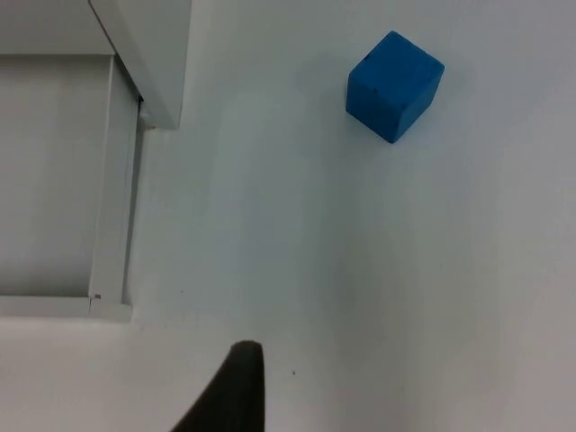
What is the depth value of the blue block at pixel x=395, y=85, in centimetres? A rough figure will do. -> 39cm
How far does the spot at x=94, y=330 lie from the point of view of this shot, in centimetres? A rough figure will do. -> 40cm
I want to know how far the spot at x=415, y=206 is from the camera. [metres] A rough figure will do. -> 0.42m
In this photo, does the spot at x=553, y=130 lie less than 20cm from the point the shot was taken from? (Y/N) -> N
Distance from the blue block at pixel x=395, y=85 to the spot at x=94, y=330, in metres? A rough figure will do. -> 0.28m
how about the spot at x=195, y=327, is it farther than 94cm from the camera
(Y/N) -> N
